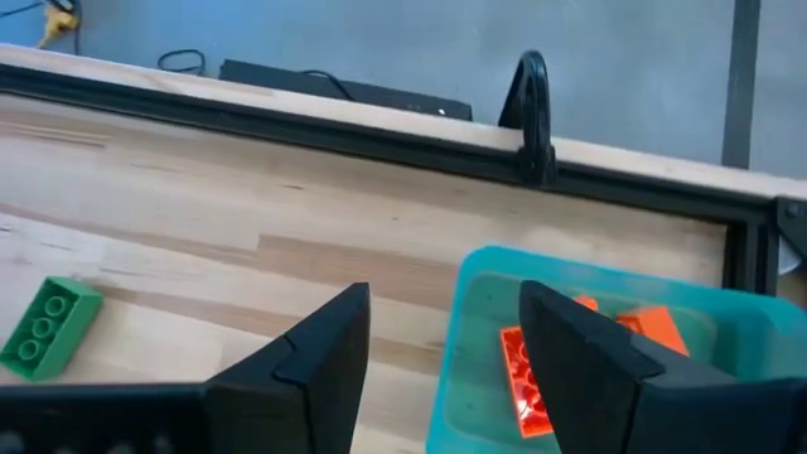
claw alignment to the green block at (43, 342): Left 27 cm, down 12 cm
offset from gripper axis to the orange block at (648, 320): Right 13 cm, down 8 cm
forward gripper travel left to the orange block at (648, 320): 12 cm
